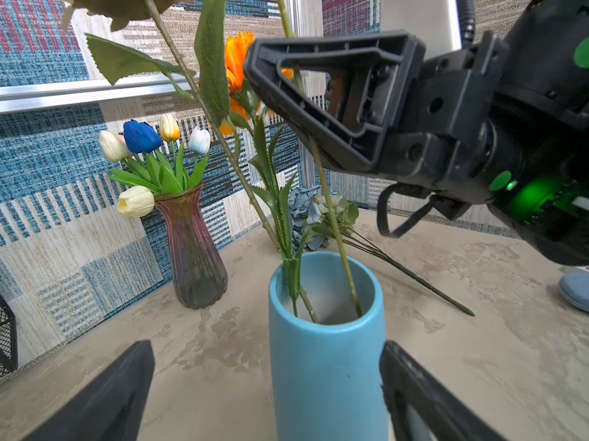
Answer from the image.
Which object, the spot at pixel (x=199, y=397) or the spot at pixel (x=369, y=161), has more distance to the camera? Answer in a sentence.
Ranking the spot at pixel (x=199, y=397) and the spot at pixel (x=369, y=161) by depth, the farther comes out as the spot at pixel (x=199, y=397).
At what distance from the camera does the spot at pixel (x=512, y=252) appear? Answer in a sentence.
The distance between the camera and the spot at pixel (x=512, y=252) comes out to 21.0 inches.
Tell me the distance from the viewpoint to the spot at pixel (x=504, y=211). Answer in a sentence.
Looking through the camera, the spot at pixel (x=504, y=211) is about 7.7 inches away.
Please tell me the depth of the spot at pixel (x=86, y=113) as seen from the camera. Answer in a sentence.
In camera coordinates, the spot at pixel (x=86, y=113) has a depth of 15.3 inches.
